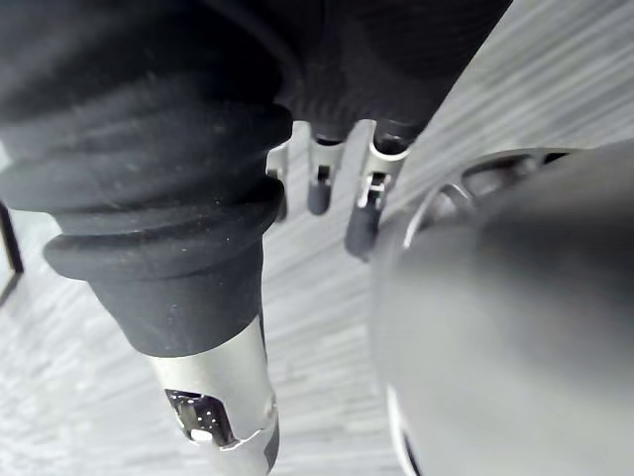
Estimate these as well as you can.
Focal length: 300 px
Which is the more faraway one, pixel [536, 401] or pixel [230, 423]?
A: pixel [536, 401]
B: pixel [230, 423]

A

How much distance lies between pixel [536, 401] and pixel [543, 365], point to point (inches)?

0.5in.

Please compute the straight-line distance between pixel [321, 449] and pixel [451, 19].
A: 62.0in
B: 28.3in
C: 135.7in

B

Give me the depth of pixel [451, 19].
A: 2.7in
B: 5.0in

A

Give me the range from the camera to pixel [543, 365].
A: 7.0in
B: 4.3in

B

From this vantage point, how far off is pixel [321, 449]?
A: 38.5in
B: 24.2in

B

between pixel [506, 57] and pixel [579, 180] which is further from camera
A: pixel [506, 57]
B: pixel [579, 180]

A

